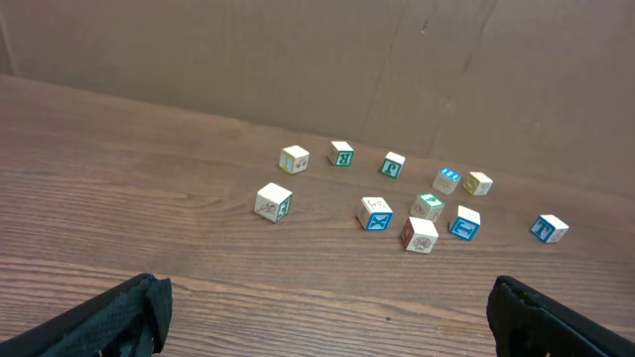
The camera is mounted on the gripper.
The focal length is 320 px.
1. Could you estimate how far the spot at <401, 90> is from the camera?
~59.4 cm.
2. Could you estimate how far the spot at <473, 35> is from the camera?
~54.8 cm.
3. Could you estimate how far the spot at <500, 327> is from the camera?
~8.7 cm.
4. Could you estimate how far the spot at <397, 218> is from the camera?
~43.8 cm.
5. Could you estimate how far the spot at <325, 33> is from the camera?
~54.3 cm.
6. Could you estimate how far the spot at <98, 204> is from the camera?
~33.1 cm.
